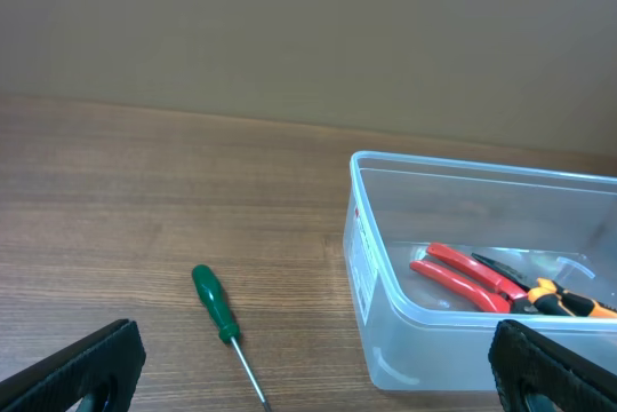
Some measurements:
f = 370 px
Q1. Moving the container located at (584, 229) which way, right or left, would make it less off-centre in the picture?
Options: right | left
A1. left

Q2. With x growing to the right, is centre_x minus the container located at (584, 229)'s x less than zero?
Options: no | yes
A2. yes

